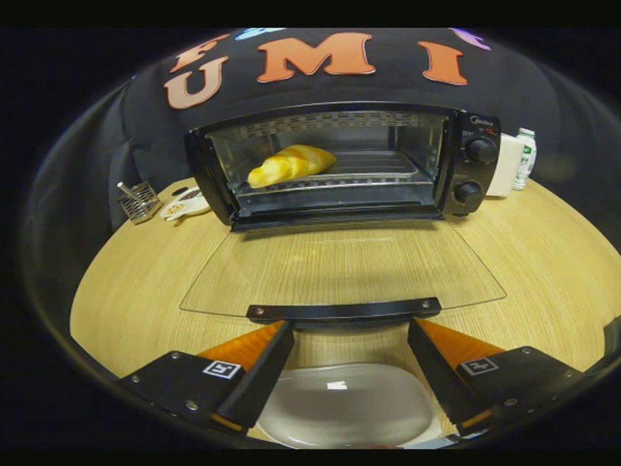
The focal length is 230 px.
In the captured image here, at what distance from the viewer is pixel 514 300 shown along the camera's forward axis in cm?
15.0

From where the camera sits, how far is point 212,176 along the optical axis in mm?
270

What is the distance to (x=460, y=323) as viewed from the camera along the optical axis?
0.499 feet

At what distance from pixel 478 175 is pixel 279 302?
28.3 centimetres

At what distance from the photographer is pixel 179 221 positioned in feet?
1.386

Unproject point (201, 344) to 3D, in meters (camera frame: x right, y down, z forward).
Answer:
(-0.118, 0.124, 0.184)

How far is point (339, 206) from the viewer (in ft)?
0.964

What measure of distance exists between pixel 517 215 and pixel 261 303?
42.1cm

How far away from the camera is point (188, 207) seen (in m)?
0.447

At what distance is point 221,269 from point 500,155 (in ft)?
1.539

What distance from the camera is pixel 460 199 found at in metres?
0.229

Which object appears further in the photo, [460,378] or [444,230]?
[444,230]

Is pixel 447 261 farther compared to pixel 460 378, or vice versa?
pixel 447 261

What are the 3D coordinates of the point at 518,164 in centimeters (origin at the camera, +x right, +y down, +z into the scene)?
(36.3, -15.6, 25.6)

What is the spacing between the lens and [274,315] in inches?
6.67

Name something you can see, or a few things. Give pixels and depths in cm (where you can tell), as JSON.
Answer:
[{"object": "black toaster oven", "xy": [344, 163]}, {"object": "green label", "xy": [526, 155]}, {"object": "wire rack", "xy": [378, 171]}, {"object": "small wire basket", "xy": [139, 200]}, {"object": "little white dish", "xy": [184, 205], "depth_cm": 46.7}]

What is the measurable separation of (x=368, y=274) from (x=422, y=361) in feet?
0.420
